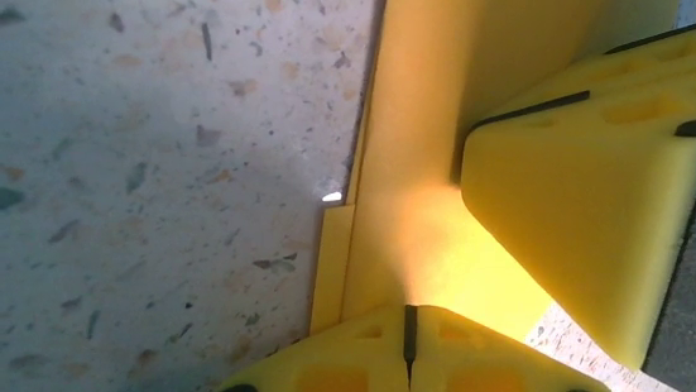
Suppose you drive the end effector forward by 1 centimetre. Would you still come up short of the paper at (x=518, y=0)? Yes.
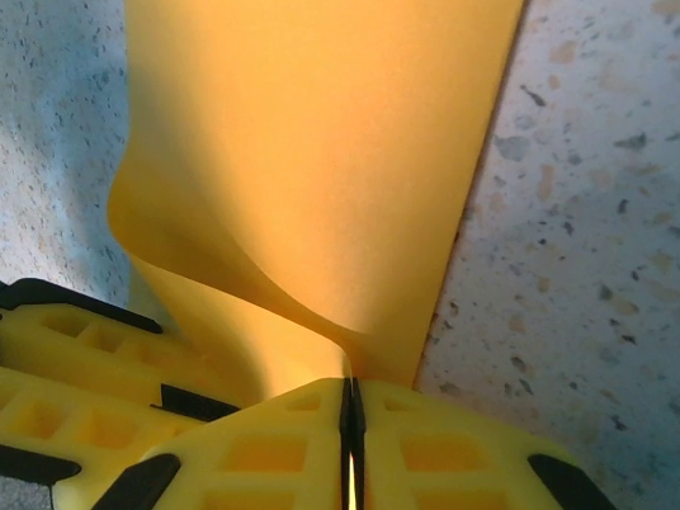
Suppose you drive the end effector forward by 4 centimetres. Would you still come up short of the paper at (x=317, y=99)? No.
